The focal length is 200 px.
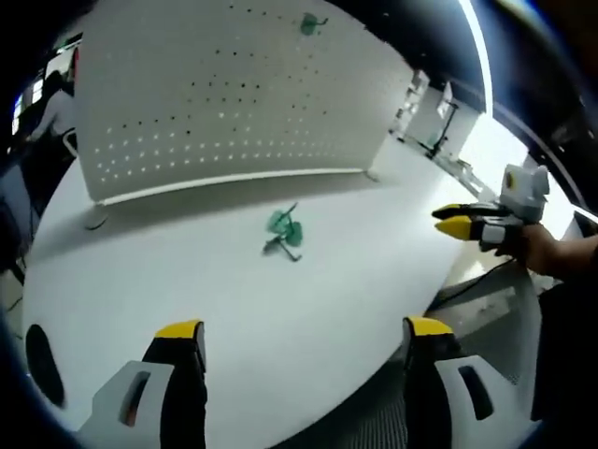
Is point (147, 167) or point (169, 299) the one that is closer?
point (169, 299)

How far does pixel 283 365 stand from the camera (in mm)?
160

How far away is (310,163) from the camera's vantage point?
1.451 feet

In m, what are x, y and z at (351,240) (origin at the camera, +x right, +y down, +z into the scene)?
(0.084, 0.021, 0.326)

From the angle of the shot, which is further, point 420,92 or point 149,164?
point 420,92

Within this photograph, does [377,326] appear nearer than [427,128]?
Yes

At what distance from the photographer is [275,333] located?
0.18m

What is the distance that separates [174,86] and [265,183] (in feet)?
0.82

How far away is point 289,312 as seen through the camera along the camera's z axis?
0.20 m

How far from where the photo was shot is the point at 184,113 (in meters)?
0.21

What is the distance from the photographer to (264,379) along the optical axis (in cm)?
14.4

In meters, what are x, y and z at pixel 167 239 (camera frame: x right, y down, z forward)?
(-0.178, 0.015, 0.220)

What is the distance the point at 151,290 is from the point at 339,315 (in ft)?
0.72

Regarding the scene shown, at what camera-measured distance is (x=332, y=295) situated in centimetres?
23.7

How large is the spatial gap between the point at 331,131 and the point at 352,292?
338 millimetres

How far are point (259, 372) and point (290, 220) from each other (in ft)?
0.72

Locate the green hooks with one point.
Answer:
[283, 232]

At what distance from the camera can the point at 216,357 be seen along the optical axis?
14.6 cm
